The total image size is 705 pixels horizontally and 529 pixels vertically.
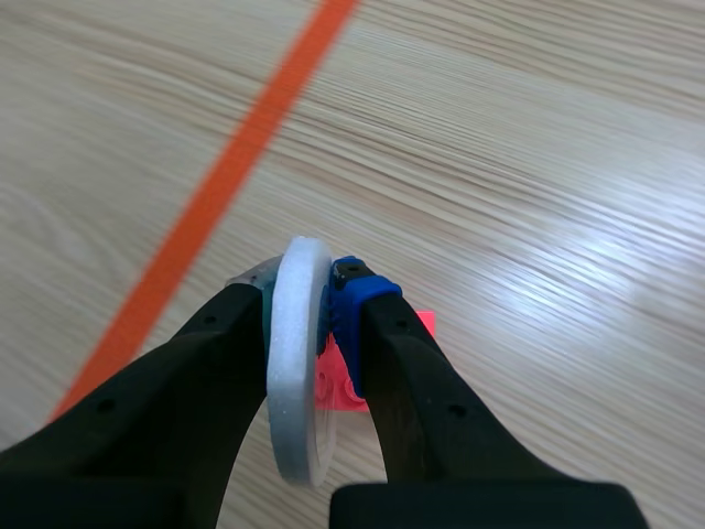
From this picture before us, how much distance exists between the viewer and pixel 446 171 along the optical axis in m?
0.189

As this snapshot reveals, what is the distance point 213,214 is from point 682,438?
20.5 cm

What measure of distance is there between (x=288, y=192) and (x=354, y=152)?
1.39 inches

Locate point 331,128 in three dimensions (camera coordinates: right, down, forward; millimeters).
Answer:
(-13, -64, 204)

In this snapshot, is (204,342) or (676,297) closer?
(204,342)

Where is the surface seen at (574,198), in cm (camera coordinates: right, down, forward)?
(8.9, -2.6, 17.6)

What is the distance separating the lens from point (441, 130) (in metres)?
0.195

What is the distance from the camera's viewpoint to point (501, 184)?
0.599 feet

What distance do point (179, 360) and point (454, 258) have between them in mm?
125

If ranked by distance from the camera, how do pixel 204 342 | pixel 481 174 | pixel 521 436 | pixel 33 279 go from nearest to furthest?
pixel 204 342, pixel 521 436, pixel 481 174, pixel 33 279

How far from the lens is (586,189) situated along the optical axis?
17.6 cm

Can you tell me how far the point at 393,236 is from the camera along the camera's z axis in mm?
184

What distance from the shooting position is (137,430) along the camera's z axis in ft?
0.201

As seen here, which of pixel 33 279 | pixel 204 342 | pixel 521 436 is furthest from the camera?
pixel 33 279

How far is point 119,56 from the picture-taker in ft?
0.789

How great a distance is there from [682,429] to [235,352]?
0.503 feet

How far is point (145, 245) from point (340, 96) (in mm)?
117

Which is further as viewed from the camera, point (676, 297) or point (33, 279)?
point (33, 279)

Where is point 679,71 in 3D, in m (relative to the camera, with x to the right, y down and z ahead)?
(0.140, -0.083, 0.185)

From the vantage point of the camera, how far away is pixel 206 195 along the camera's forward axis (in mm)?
204

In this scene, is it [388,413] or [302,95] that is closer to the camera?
[388,413]

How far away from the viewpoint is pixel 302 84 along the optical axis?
0.215 meters
